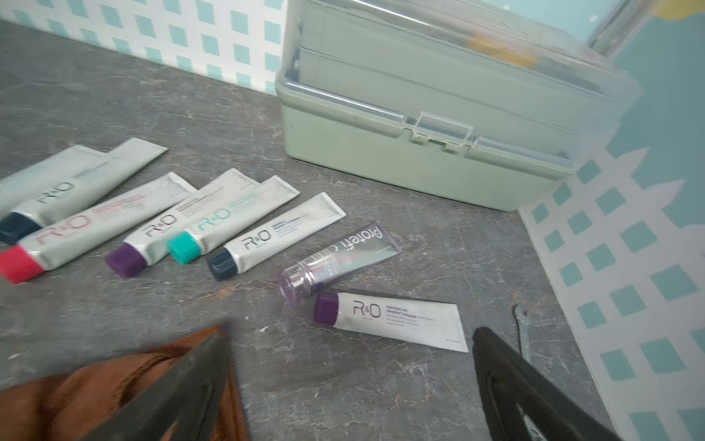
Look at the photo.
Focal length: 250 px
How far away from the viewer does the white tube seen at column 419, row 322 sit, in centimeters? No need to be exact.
Maybe 26 centimeters.
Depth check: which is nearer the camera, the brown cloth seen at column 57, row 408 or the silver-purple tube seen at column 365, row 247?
That's the brown cloth.
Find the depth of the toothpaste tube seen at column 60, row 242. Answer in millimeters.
222 millimeters.
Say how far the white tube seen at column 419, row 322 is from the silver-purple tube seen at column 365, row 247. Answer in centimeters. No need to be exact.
I'd say 10 centimeters.
